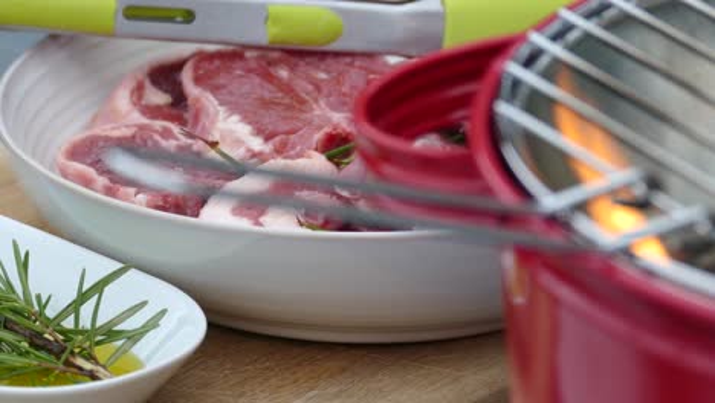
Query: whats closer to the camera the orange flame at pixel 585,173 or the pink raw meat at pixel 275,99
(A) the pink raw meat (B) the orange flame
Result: (B) the orange flame
